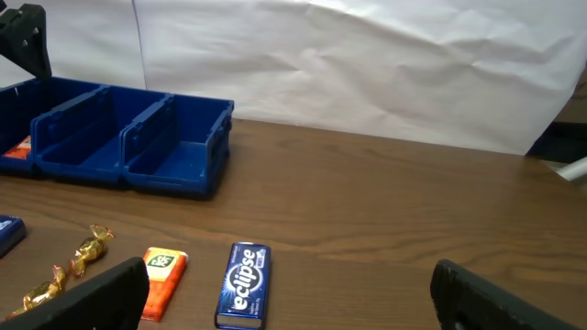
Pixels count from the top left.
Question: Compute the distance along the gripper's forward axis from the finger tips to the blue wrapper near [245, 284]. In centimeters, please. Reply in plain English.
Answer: Moving straight along its axis, the tool tip reaches the level of the blue wrapper near [245, 284] after 10 centimeters.

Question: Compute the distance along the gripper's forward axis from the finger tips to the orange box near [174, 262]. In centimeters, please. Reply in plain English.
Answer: Moving straight along its axis, the tool tip reaches the level of the orange box near [174, 262] after 12 centimeters.

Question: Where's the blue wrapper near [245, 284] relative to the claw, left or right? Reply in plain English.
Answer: Horizontally, the blue wrapper near [245, 284] is offset from the gripper to the left.

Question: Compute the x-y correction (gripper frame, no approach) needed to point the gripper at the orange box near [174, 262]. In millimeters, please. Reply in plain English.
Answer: The sideways and vertical offset from the gripper's axis to the orange box near [174, 262] is 108 millimeters left and 129 millimeters down.

